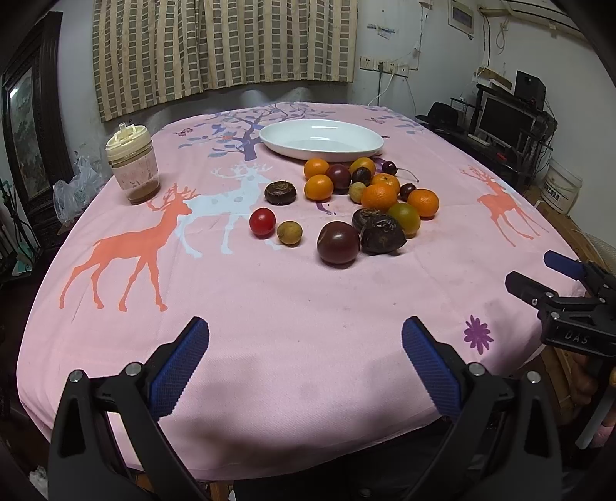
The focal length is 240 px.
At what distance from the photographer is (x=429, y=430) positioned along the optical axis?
0.376 feet

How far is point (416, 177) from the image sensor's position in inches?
14.95

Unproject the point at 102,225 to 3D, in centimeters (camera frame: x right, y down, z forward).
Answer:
(-32.2, -4.5, 27.4)

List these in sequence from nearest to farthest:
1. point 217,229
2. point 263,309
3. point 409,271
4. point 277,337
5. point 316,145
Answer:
point 277,337 → point 263,309 → point 409,271 → point 217,229 → point 316,145

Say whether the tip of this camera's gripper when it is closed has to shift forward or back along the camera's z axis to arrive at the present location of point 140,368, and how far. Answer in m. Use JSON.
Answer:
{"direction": "back", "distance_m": 0.068}

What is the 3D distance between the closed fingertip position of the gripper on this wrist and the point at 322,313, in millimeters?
57

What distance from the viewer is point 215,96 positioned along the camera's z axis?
1.007 metres

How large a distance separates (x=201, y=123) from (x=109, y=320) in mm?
684

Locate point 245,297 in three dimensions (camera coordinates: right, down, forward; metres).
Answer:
(-0.051, 0.038, 0.199)

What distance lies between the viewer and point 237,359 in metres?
0.154

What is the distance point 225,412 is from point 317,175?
28.2 cm

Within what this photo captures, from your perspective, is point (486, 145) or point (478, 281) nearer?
point (478, 281)

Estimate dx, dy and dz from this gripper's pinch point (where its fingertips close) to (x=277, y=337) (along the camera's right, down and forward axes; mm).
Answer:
(-20, 27, 38)

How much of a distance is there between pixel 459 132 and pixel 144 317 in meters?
1.569

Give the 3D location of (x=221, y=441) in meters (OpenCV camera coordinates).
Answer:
(-0.053, 0.119, 0.108)

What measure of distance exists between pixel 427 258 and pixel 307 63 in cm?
115.3

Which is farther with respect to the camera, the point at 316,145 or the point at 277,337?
the point at 316,145

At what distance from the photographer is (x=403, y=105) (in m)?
1.222

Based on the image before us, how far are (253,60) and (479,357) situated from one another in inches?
54.26

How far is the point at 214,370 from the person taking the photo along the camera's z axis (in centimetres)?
14.5

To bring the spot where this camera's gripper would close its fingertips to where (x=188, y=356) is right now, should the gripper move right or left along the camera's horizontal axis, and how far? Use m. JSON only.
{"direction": "left", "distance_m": 0.049}

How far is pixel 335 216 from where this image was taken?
28.5 cm

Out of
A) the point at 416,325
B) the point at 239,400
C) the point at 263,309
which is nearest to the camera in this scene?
the point at 416,325

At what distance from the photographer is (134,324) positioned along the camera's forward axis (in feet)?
0.565

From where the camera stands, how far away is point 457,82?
1.090 m

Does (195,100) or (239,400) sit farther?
(195,100)

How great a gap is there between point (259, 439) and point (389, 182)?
323mm
